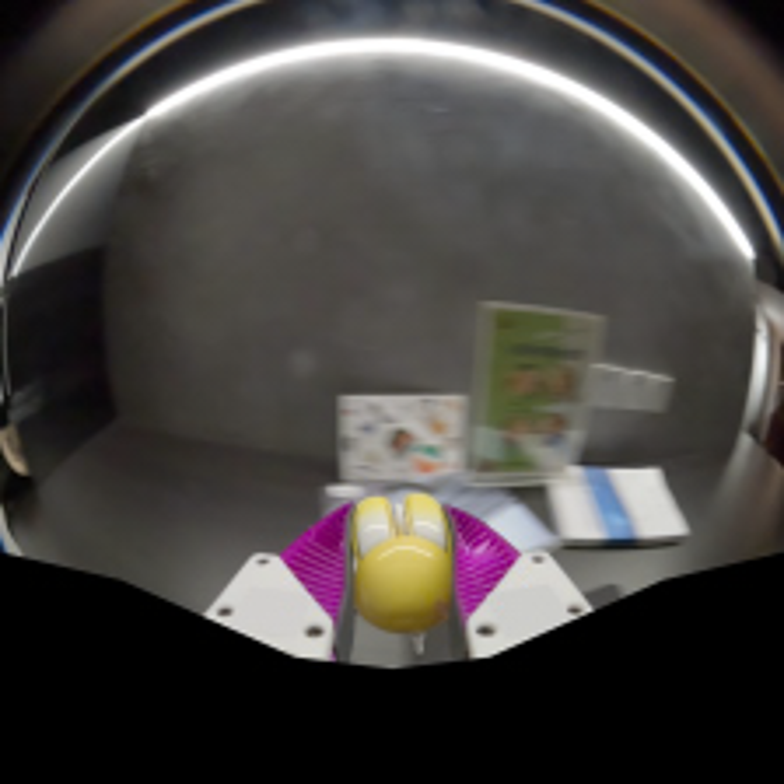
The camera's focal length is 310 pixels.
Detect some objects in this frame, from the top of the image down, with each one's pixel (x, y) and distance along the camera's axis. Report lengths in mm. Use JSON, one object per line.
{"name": "green picture book", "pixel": [530, 414], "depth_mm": 474}
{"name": "white illustrated card", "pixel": [386, 439], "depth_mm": 522}

